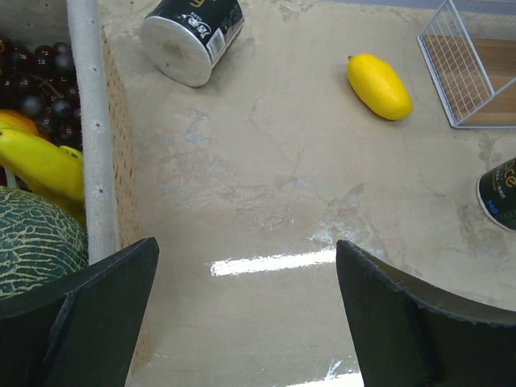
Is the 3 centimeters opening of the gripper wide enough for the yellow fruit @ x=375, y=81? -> no
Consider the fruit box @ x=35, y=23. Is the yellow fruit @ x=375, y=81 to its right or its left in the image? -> right
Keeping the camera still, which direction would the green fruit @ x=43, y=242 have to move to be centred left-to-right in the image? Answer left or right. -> right
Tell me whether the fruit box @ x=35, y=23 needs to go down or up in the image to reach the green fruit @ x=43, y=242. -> down
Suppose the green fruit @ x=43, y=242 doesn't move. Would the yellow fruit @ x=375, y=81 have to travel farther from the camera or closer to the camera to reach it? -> closer
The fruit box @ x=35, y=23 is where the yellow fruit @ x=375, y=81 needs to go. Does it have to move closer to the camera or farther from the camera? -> closer
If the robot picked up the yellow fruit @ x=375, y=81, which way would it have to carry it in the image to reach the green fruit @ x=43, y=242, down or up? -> down
